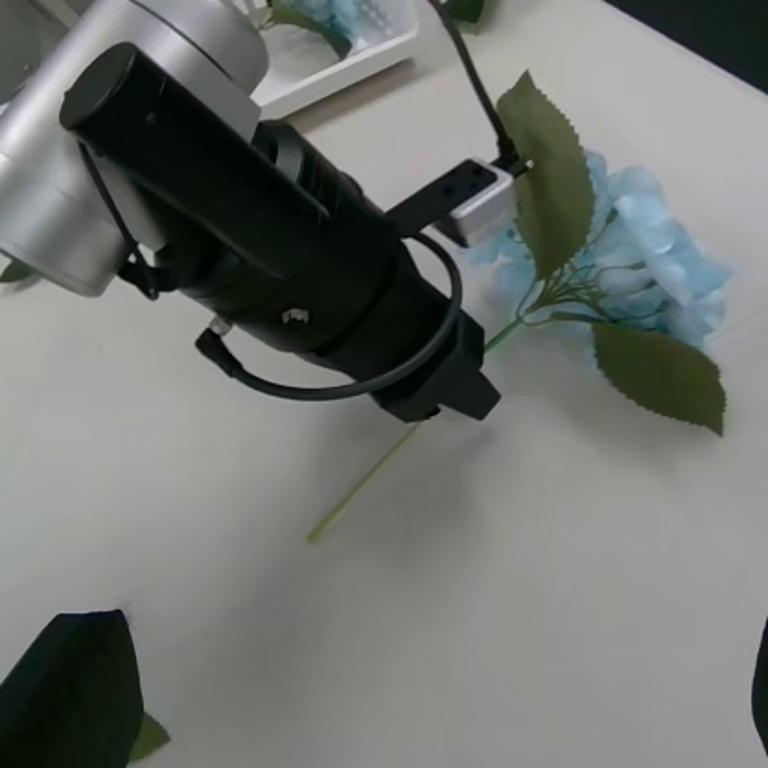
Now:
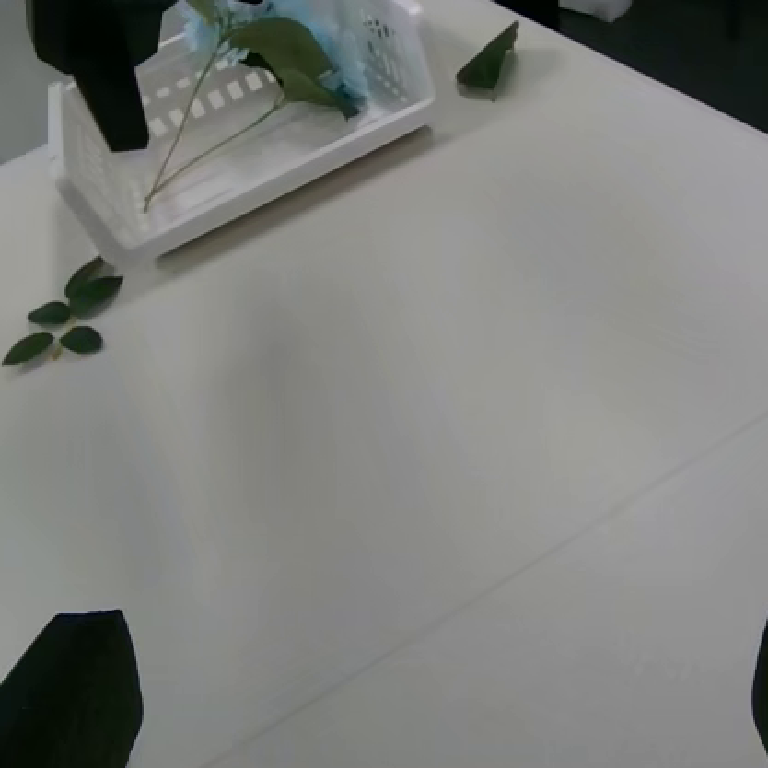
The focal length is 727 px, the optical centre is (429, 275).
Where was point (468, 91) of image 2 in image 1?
[452, 24]
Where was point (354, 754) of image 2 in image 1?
[327, 627]
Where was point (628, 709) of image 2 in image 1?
[567, 592]
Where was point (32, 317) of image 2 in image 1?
hidden
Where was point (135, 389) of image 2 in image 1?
[126, 308]
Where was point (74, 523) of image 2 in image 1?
[72, 430]
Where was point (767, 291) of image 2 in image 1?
[722, 229]
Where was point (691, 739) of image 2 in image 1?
[619, 616]
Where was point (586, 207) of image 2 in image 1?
hidden
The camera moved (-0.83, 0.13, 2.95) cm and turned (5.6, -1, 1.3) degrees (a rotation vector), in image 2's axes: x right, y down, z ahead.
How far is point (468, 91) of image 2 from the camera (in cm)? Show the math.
Match in image 1: (452, 24)
Lens distortion: small
Corrected for the turn = (452, 24) rotated by (-5.6, 1, -1.3) degrees = (459, 100)
Parallax in x = 459 - 468 = -9 px, too small to triangulate
Estimated depth: about 77.7 cm
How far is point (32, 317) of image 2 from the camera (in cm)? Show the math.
Match in image 1: hidden, so can't triangulate
Estimated depth: about 67.6 cm
